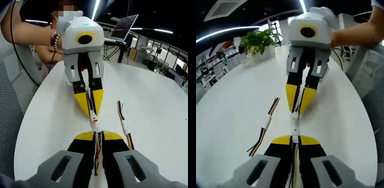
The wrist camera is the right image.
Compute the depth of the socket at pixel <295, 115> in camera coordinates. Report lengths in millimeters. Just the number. 142
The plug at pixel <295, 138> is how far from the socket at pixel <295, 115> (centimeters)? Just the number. 4.1
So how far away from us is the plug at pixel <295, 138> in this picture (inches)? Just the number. 4.6
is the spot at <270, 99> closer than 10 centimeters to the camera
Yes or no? No.
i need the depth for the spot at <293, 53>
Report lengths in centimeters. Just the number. 15.1
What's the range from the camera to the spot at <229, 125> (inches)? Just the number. 7.1
